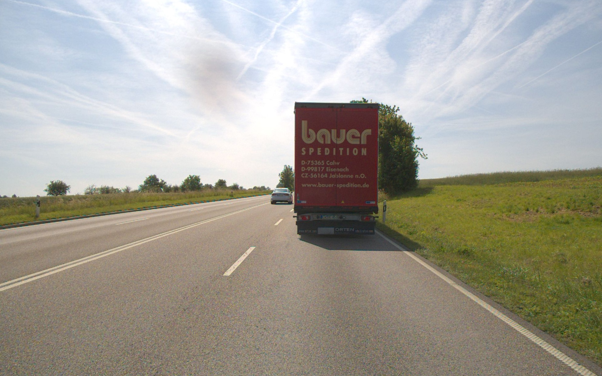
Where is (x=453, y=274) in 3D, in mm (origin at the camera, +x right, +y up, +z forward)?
(2726, -1469, 9427)

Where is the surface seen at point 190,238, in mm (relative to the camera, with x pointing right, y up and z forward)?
(-3250, -1411, 15591)

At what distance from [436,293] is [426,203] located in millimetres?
26669

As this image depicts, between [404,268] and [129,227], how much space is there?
1313 centimetres

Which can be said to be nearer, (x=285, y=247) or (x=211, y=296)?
(x=211, y=296)

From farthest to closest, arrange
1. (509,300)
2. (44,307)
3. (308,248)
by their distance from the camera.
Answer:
(308,248) > (509,300) > (44,307)

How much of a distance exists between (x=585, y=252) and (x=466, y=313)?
702cm

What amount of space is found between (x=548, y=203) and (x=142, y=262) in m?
24.9

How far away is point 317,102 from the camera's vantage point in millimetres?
15585

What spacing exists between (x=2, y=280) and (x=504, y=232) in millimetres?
14557

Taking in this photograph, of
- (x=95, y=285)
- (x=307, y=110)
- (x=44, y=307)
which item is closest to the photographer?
(x=44, y=307)

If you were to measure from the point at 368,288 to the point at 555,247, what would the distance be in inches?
298

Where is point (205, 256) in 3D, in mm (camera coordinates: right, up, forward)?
(-2057, -1412, 11432)

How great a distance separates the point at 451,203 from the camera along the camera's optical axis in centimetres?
3344

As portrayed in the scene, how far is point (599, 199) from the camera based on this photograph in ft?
87.9

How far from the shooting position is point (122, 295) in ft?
24.3

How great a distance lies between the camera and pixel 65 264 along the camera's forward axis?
10.3 metres

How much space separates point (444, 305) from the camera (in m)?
6.91

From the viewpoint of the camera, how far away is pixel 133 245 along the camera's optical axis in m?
13.6

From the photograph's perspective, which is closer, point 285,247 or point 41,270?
point 41,270

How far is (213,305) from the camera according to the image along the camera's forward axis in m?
6.87

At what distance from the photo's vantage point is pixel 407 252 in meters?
12.6

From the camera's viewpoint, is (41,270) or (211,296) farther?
(41,270)
